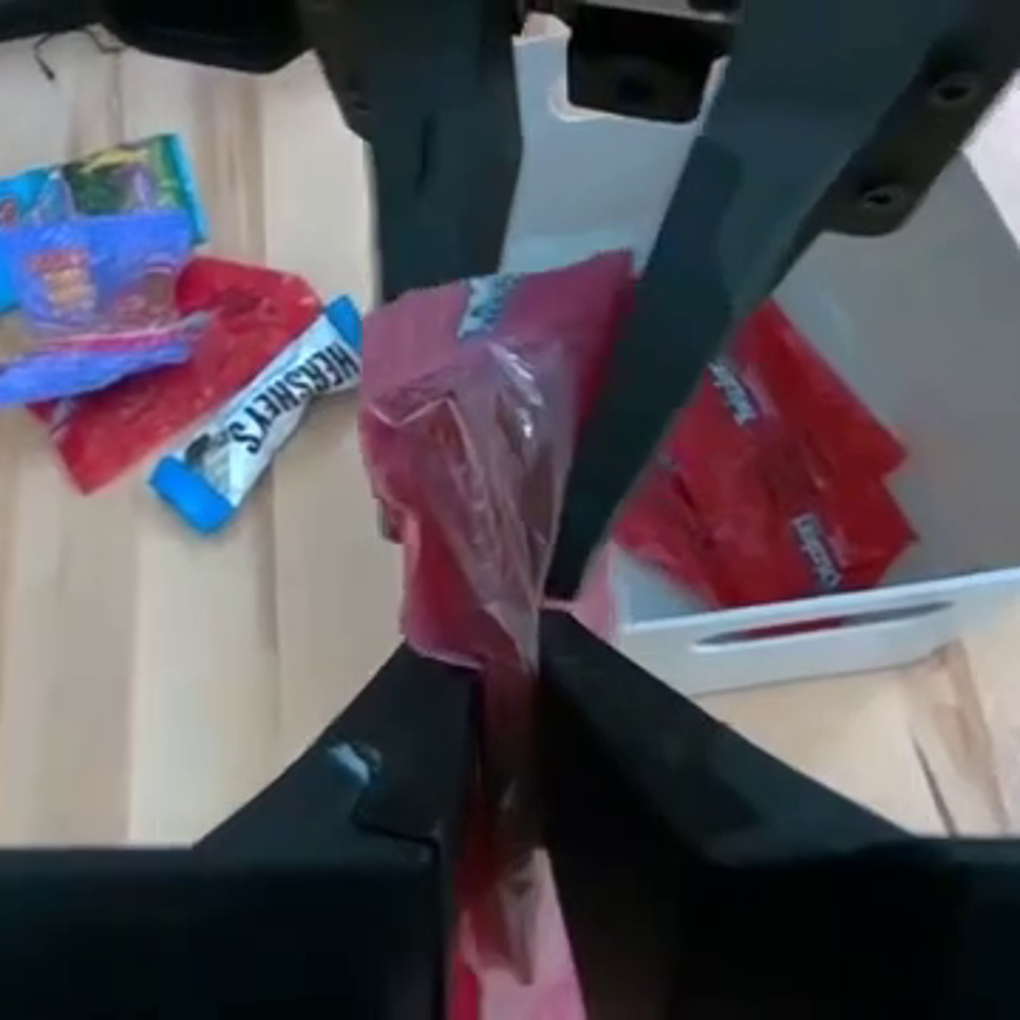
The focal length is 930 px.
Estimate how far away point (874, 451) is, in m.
0.274
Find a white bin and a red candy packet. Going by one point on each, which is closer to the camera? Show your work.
White bin: pixel (919, 307), depth ≈ 27.2 cm
Red candy packet: pixel (126, 420), depth ≈ 32.8 cm
Comparison: 27.2 < 32.8
Closer: white bin
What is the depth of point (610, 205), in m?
0.337
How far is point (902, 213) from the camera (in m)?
0.126
